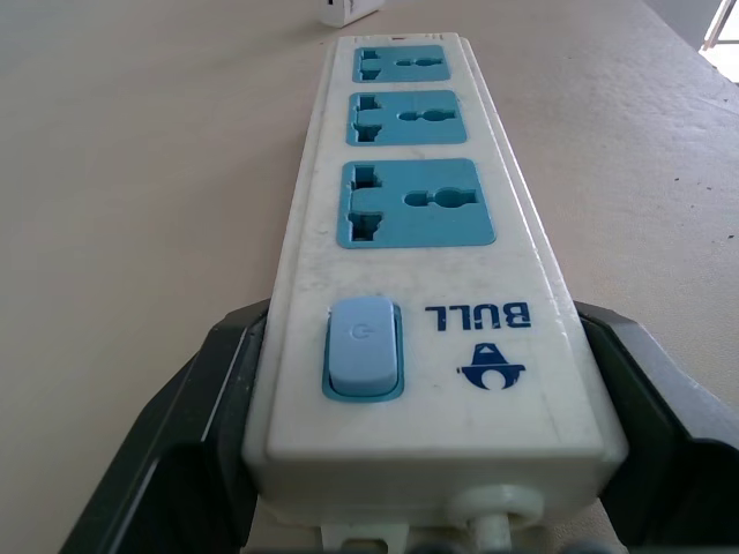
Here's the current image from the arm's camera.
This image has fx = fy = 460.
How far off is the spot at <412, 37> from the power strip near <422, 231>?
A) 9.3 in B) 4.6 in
B
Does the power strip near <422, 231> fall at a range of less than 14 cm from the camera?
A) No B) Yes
B
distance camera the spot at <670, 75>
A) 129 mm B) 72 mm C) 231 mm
C
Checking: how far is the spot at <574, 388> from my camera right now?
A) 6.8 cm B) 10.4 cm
A
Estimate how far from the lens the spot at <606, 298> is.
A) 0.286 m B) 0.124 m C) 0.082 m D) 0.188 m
B
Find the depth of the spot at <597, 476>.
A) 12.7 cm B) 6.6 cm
B
